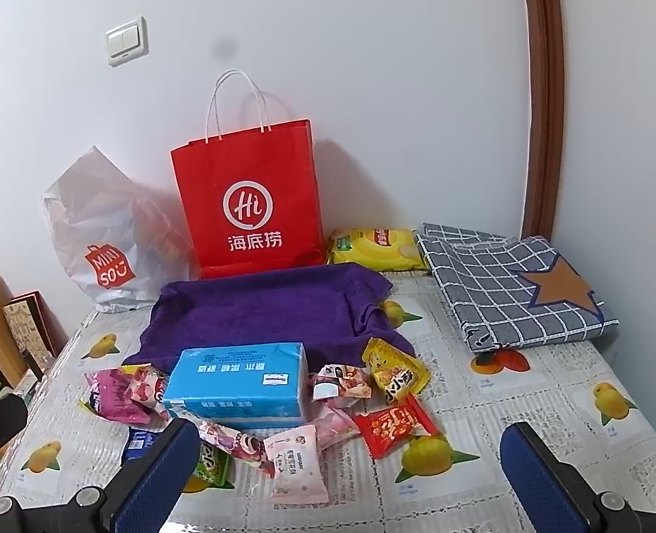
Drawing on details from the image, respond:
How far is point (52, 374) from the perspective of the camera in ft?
1.53

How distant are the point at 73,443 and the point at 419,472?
437 millimetres

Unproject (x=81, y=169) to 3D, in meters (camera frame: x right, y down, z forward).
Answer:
(-0.396, -0.173, 0.460)

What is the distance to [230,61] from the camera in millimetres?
559

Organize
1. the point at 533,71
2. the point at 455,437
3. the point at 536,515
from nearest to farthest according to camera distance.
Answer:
the point at 536,515 → the point at 455,437 → the point at 533,71

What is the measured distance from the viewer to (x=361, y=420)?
0.34 meters

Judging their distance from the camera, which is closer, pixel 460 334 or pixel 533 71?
pixel 460 334

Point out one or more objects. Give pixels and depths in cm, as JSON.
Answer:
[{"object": "yellow chip bag", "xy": [377, 247], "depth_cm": 63.7}]

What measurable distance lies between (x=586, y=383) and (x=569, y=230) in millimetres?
367

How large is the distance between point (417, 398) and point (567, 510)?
13.21 inches

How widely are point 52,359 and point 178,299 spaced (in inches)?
20.21

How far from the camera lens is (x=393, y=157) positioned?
65.7 cm

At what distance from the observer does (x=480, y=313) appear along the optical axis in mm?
453

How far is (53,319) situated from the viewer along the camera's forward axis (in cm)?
78.8

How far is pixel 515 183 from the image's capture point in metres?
0.68

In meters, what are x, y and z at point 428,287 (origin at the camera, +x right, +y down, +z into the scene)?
(0.167, 0.033, 0.574)

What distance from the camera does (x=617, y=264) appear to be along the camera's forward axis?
445 mm

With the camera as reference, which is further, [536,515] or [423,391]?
[423,391]
